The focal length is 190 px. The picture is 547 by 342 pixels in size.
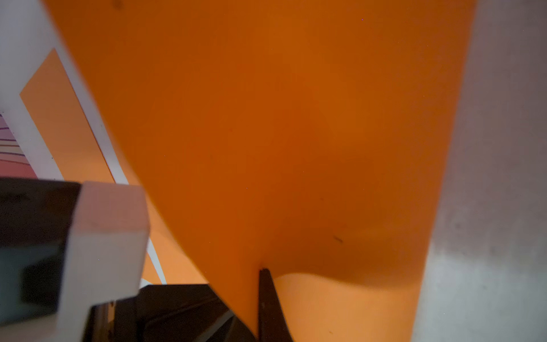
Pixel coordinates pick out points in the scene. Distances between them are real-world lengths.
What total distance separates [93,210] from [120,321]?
0.08 meters

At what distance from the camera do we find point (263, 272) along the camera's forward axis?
0.291 feet

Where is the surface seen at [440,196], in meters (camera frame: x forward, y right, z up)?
(0.073, 0.067, -0.009)

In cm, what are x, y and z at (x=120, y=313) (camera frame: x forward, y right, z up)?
(10.5, -7.9, -7.3)

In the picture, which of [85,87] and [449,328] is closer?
[449,328]

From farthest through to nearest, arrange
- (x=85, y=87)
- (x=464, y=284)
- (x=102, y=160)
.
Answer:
(x=102, y=160) → (x=85, y=87) → (x=464, y=284)

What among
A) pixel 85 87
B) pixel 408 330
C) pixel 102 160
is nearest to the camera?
pixel 408 330

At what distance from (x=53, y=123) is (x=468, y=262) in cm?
43.8

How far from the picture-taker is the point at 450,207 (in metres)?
0.07

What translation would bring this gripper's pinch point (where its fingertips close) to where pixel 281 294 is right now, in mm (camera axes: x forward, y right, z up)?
(43, 12, -33)

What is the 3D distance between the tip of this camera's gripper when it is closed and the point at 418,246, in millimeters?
70

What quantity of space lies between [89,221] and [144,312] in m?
0.08

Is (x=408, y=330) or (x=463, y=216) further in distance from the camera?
(x=408, y=330)

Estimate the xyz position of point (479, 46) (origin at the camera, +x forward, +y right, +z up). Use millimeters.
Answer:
(56, 63, 34)

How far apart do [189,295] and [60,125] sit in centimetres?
29.4

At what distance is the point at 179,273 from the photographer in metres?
0.23

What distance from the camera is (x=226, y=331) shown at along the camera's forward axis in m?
0.13

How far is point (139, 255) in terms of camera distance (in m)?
0.07

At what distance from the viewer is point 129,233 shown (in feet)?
0.21

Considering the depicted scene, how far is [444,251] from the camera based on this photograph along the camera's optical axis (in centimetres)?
7.9

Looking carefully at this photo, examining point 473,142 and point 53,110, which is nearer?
point 473,142

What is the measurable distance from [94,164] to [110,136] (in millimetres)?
82

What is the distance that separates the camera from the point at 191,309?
0.11 m

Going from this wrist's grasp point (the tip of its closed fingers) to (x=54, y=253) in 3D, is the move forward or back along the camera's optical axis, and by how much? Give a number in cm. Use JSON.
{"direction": "back", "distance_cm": 4.0}

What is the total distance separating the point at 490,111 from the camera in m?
0.06

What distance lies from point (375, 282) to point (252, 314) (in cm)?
7.0

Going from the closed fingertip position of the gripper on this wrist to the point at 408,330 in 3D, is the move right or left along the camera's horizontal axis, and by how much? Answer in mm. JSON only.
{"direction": "right", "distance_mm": 75}
